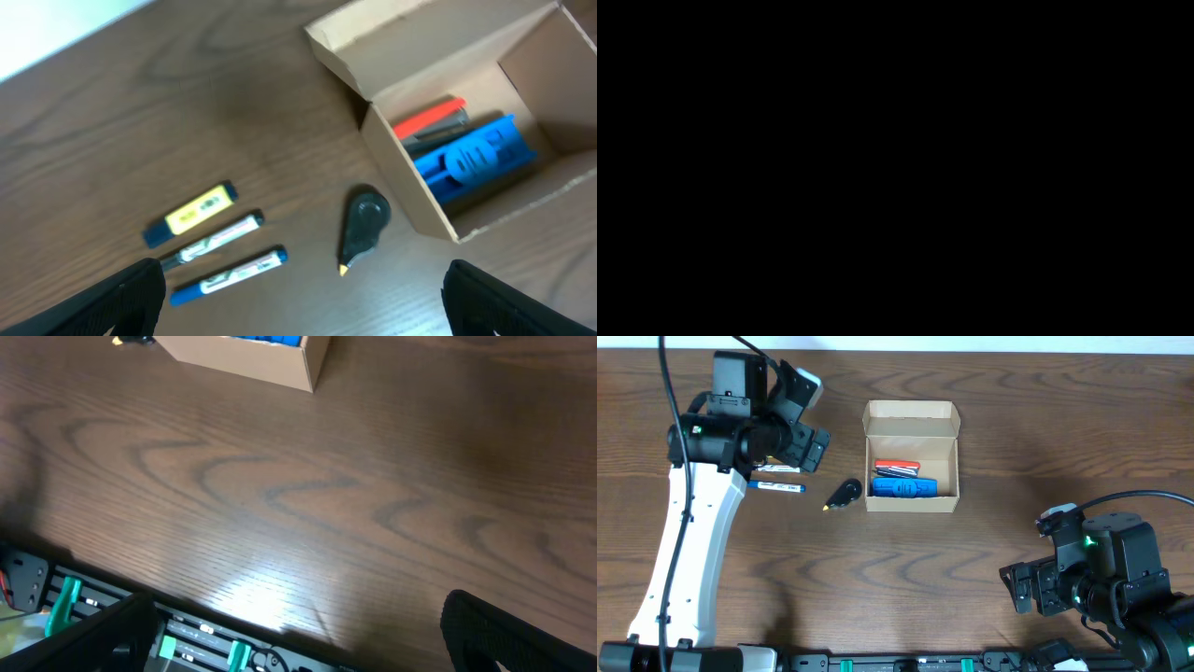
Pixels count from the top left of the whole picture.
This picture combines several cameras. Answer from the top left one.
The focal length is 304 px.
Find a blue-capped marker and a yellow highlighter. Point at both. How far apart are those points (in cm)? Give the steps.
Blue-capped marker: pixel (229, 273), depth: about 33.3 cm
Yellow highlighter: pixel (191, 215), depth: about 34.5 cm
Gap across the image: about 7.8 cm
Depth gap = 34.5 - 33.3 = 1.2 cm
Straight-line distance = sqrt(gap across the image^2 + depth gap^2) = sqrt(7.8^2 + 1.2^2) = 7.9 cm
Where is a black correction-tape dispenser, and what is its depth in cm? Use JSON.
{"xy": [364, 219], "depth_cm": 33.0}
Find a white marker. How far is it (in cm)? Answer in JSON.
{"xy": [210, 242], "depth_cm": 34.0}
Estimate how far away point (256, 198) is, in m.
0.357
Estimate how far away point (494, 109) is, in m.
0.353
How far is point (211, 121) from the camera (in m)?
0.377
